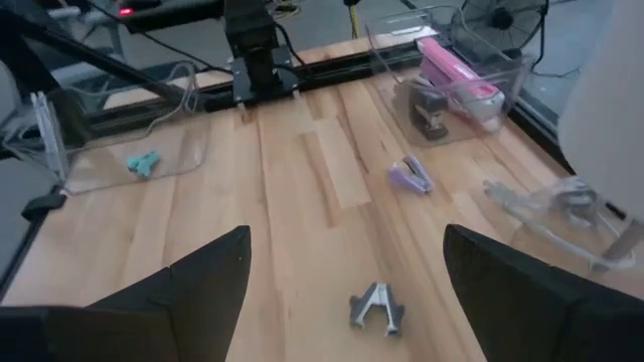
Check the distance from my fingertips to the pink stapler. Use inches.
16.5

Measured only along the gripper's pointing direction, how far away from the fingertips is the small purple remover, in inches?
12.1

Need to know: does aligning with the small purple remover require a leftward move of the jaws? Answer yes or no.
No.

